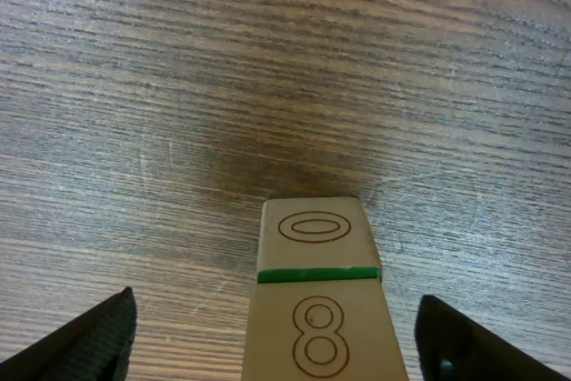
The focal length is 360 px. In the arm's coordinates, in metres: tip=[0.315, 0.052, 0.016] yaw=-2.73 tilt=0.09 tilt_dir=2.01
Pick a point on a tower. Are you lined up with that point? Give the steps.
Tower: at (319, 258)
Spot straight below the gripper: (275, 241)
Offset right in the image ≈ 0.011 m
Offset up in the image ≈ 0.017 m, ignoring height (the point only appears below the landing spot because of the viewpoint)
Image right, in the arm's axes = (cos(yaw), sin(yaw)) = (cos(-2.73), sin(-2.73)) = (-0.916, -0.400)
Image up, in the arm's axes = (-sin(yaw), cos(yaw)) = (0.400, -0.916)
Move = offset right × image right + offset up × image up = 0.011 × (-0.916, -0.400) + 0.017 × (0.400, -0.916) = (-0.003, -0.020) m
New position = tip + move = (0.315, 0.052) + (-0.003, -0.020) = (0.312, 0.032) m
Distance to move = √((-0.003)² + (-0.020)²) = 0.02022 m
Lined up (within 0.02 m)? 0.02022 ≥ 0.02, so no
